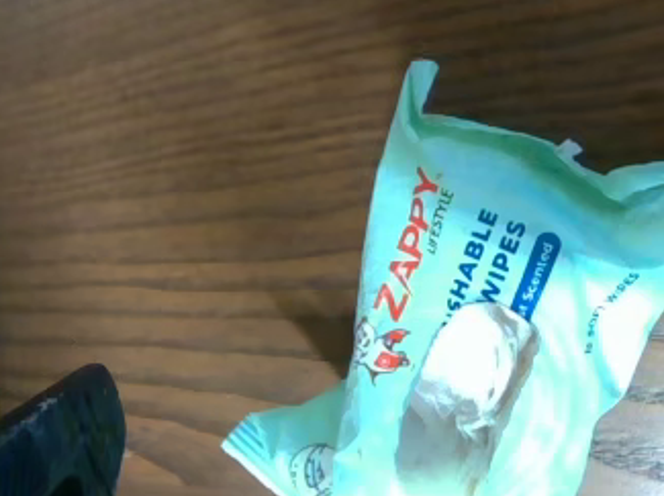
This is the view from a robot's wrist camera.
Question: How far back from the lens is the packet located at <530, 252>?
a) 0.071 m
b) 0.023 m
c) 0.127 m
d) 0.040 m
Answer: c)

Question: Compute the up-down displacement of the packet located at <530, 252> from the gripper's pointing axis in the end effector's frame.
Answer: 0.003 m up.

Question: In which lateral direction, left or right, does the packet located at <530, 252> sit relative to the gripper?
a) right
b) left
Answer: a)

